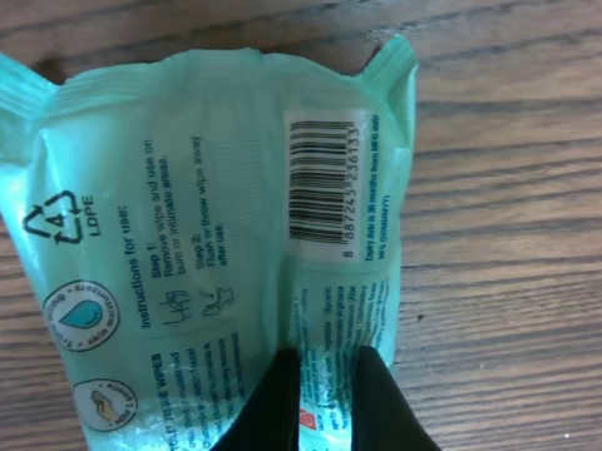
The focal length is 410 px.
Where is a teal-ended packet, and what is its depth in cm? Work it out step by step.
Pixel: (198, 171)
Opposite edges: (20, 258), (398, 242)
Apparent size = √((398 − 20)² + (258 − 242)²) = 378 px
Physical size ≈ 7.4 cm
Distance from the camera = focal length × physical size ÷ apparent size = 410 × 7.4 ÷ 378 = 8.0 cm
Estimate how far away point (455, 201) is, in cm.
10.1
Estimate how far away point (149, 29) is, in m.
0.082
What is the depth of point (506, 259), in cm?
10.8
